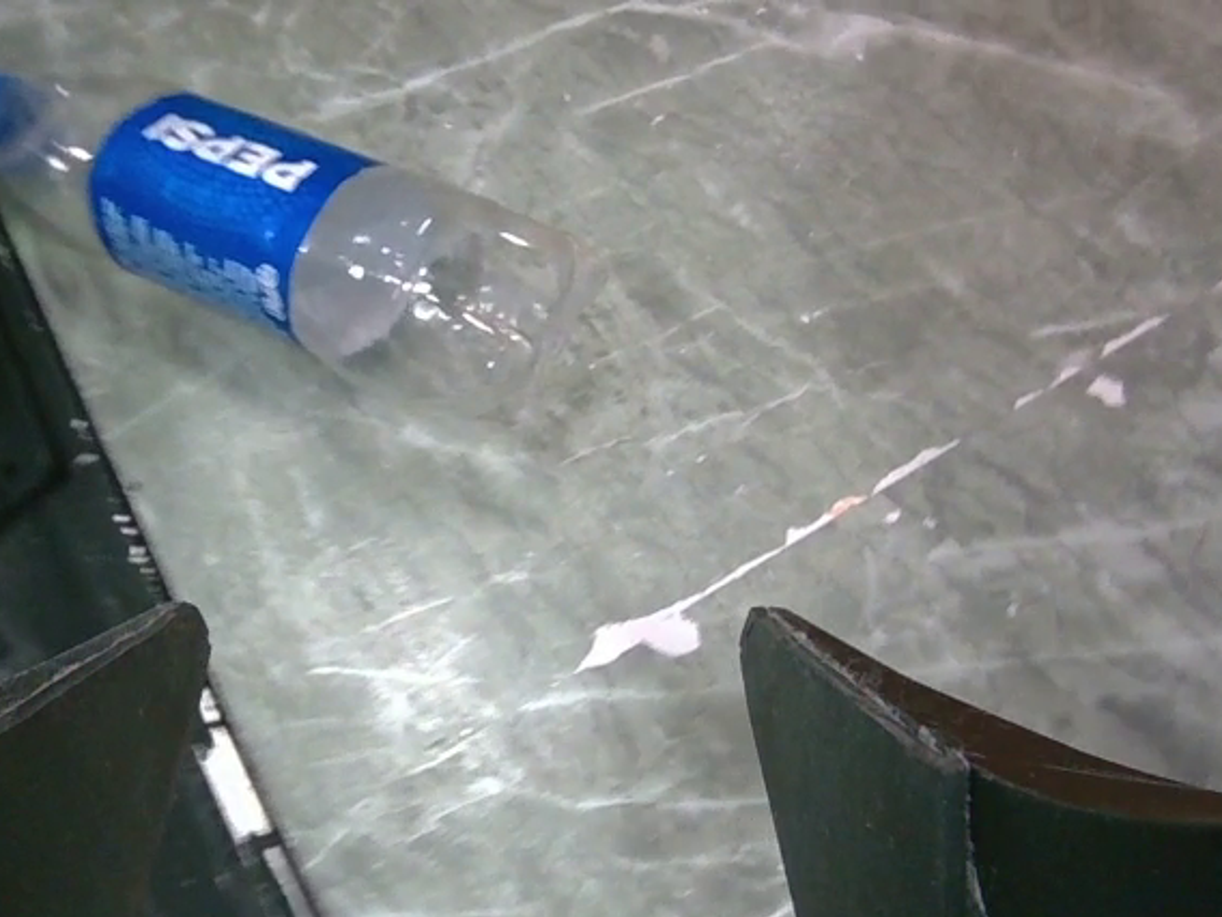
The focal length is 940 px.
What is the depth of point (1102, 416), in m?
0.23
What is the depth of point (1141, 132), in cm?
23.9
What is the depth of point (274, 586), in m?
0.29
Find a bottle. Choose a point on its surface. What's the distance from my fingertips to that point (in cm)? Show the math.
Where the fingertips would meet: pixel (473, 630), depth ≈ 14.9 cm
Bottle: pixel (407, 278), depth ≈ 24.0 cm
Ahead = object depth - fingertip depth = 24.0 - 14.9 = 9.1 cm
Right of the fingertips ≈ -2.0 cm
Down from the fingertips ≈ -7.9 cm
Distance = sqrt(ahead^2 + right^2 + down^2) = sqrt(9.1^2 + (-2.0)^2 + (-7.9)^2) = 12.2 cm
